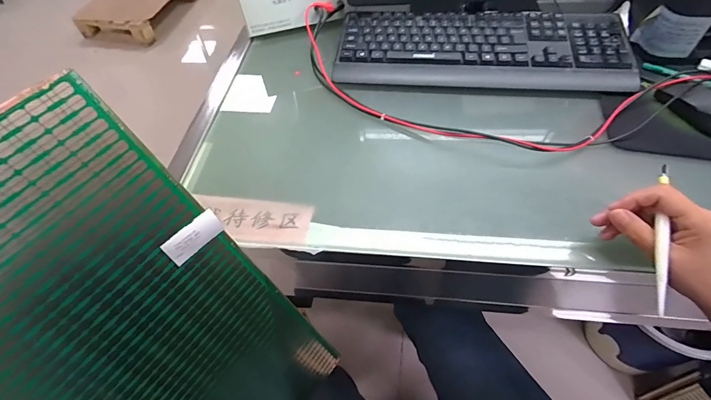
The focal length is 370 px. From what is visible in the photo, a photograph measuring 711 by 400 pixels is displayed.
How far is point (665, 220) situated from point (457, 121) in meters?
0.314

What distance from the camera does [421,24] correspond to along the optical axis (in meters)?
0.610

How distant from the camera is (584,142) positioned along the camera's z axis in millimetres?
479

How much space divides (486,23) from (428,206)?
323 millimetres

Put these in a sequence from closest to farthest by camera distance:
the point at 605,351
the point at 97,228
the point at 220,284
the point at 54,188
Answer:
the point at 54,188 < the point at 97,228 < the point at 220,284 < the point at 605,351

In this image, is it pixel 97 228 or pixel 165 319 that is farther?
pixel 165 319

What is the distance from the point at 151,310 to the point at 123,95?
7.744 ft

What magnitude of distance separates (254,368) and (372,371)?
609 millimetres

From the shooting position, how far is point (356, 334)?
1.035m

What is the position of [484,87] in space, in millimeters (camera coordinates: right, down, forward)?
(189, -165, 551)

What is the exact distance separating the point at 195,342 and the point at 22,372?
0.463 feet

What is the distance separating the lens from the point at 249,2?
24.74 inches

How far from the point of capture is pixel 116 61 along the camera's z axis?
2202 millimetres

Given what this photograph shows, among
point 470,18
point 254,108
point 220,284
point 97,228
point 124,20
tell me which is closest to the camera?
point 97,228

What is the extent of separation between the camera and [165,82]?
7.989 ft

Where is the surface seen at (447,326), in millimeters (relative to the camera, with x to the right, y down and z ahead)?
(140, 194, 572)

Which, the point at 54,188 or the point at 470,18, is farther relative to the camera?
the point at 470,18

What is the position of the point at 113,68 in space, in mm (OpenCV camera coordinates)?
(-1417, -769, 2194)

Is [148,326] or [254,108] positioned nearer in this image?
[148,326]

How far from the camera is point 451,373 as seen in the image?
0.551 m

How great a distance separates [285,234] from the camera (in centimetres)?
43.8

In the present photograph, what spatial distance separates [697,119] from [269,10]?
64.5cm

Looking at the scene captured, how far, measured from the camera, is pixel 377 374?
1013 mm
